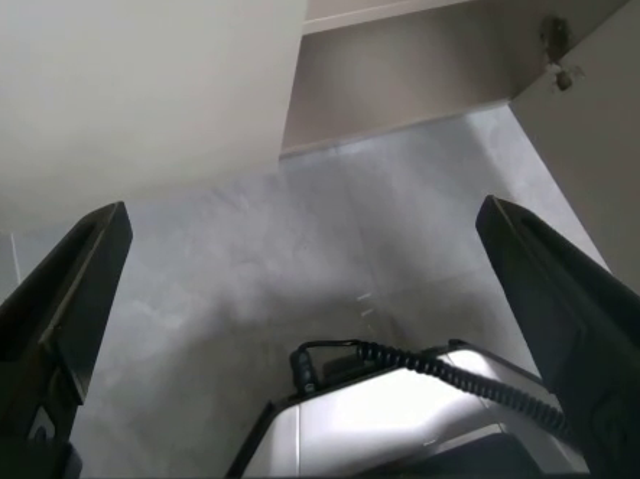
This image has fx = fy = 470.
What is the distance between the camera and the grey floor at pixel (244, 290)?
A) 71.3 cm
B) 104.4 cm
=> A)
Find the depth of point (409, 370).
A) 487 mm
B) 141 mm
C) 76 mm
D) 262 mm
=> A)
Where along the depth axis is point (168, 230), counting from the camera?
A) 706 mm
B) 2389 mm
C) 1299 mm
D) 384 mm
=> A)
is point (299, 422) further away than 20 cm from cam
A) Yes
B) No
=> A)
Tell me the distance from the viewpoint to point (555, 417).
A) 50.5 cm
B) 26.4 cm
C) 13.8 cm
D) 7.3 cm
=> A)
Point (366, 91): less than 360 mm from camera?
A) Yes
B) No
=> B)
